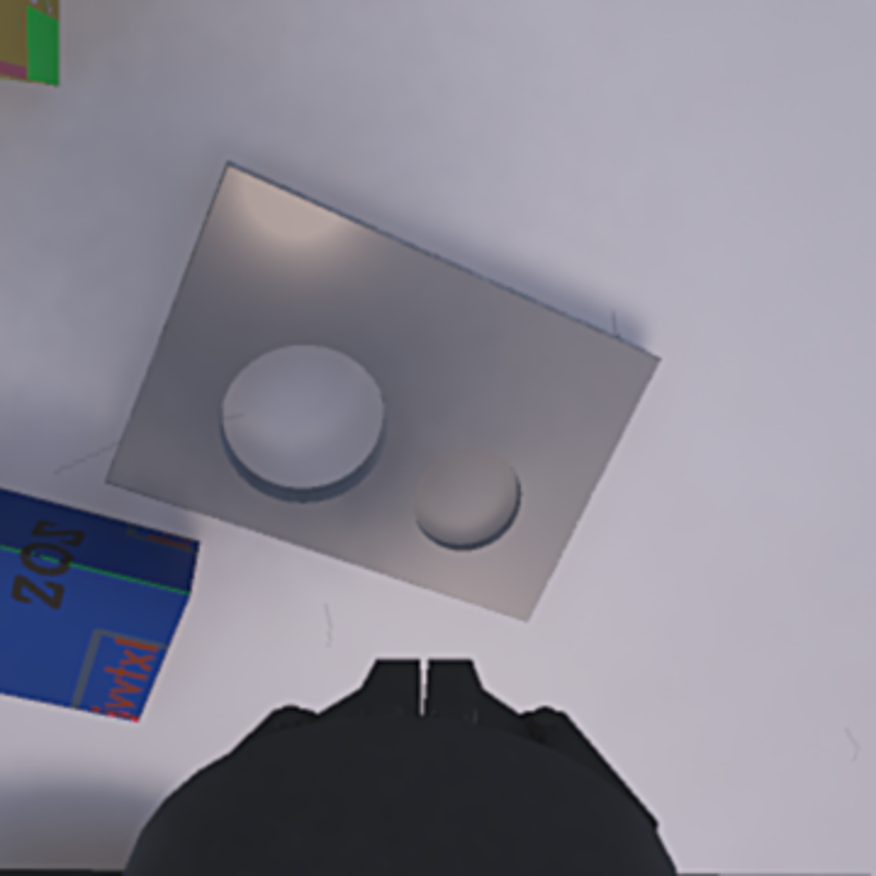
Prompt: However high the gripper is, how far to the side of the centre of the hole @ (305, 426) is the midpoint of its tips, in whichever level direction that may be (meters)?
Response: 0.04

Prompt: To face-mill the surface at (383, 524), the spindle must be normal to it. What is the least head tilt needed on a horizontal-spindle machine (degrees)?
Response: 90

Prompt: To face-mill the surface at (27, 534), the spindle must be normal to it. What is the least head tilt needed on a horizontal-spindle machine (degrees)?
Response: 0

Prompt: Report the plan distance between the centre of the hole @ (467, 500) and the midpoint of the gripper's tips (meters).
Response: 0.03

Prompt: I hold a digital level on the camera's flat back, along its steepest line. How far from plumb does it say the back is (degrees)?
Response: 70

